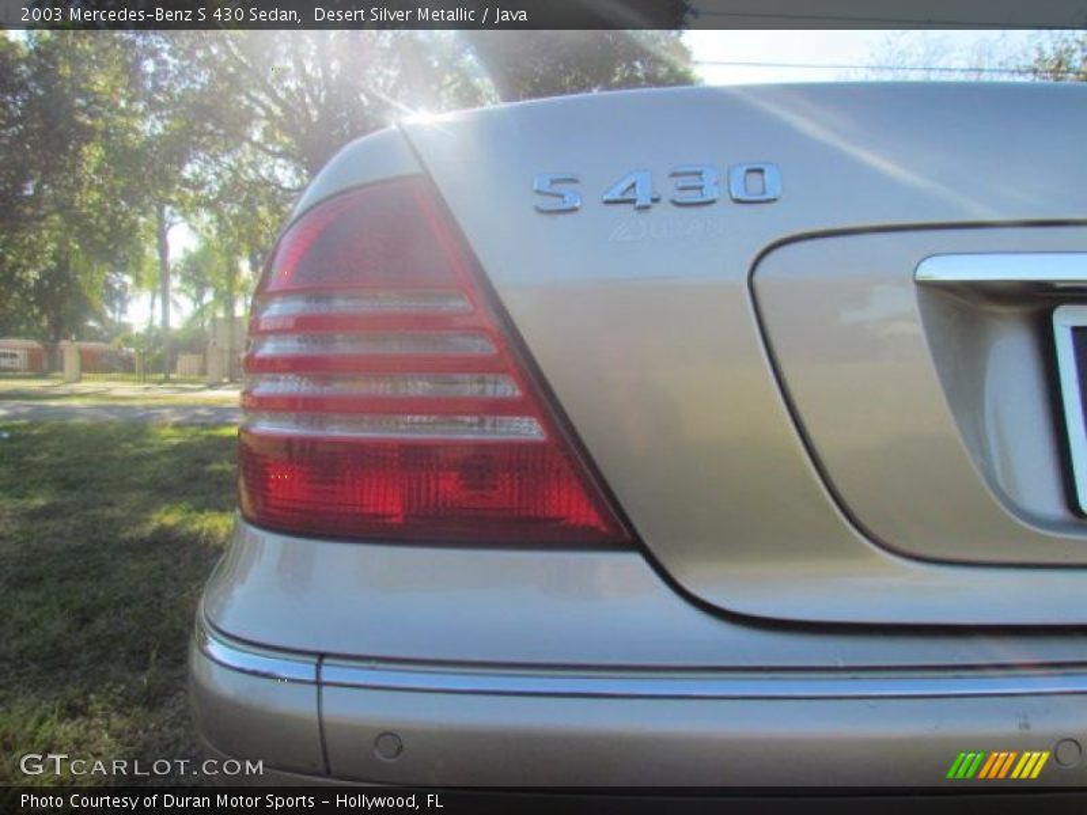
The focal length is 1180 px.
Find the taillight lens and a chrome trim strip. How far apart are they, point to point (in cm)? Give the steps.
Taillight lens: at (400, 390), depth ~ 111.7 cm
Chrome trim strip: at (254, 659), depth ~ 108.8 cm
Offset in the image plane ~ 28.0 cm
Depth offset = 111.7 - 108.8 = 2.9 cm
Distance = sqrt(offset in the image plane**2 + depth offset**2) = sqrt(28.0**2 + 2.9**2) = 28.1 cm
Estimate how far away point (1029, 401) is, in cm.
109.2
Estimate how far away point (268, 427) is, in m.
1.16
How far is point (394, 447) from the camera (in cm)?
111.7
